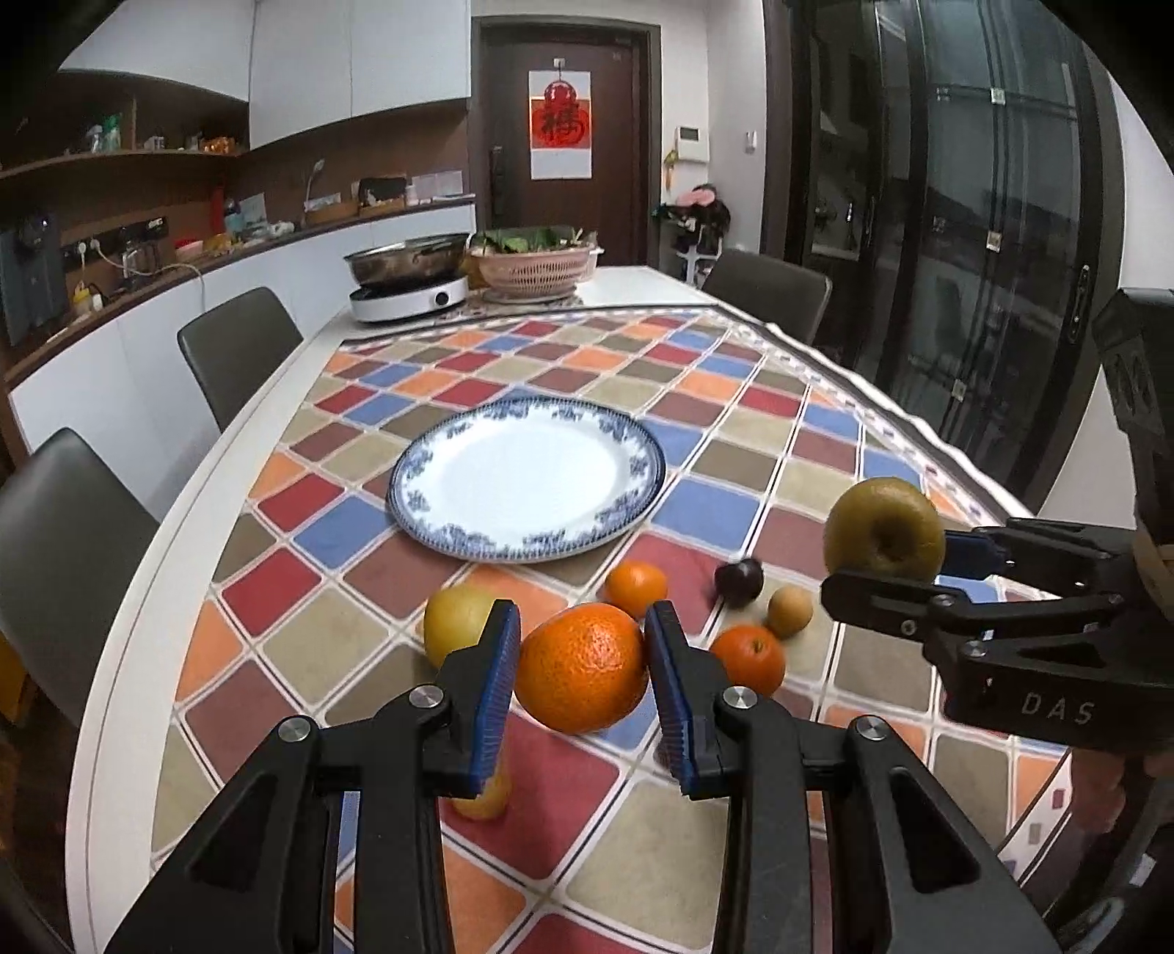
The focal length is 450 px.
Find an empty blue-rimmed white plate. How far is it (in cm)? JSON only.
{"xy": [412, 500], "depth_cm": 31.9}
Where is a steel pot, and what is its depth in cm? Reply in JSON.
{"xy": [410, 262], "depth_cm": 69.4}
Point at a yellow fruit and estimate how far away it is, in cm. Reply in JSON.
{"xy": [456, 624], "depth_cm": 19.6}
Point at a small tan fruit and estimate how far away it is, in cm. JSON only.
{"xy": [791, 611], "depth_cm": 22.3}
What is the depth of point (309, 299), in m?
1.599
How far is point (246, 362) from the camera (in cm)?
70.0
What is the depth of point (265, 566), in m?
0.277
